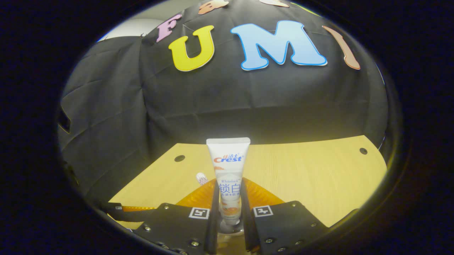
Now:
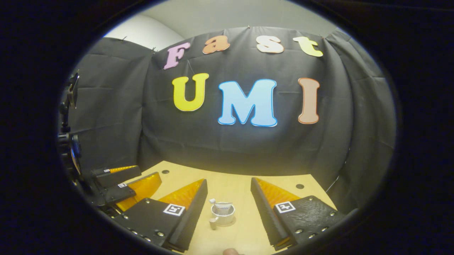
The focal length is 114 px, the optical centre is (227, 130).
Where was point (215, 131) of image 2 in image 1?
[241, 83]
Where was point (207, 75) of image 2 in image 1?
[211, 26]
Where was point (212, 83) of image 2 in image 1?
[220, 32]
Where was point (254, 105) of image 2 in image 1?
[289, 41]
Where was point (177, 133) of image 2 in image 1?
[188, 102]
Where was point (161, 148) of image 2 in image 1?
[172, 129]
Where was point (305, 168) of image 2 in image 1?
[360, 127]
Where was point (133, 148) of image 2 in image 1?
[140, 137]
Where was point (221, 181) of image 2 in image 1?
[268, 158]
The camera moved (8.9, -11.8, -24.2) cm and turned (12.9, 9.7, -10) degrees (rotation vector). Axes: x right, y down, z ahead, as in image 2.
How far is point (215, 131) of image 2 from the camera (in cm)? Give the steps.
Match in image 1: (241, 83)
Lens distortion: too large to triangulate
Estimated depth: about 73.7 cm
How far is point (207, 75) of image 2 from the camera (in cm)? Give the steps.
Match in image 1: (211, 26)
Lens distortion: too large to triangulate
Estimated depth: about 70.4 cm
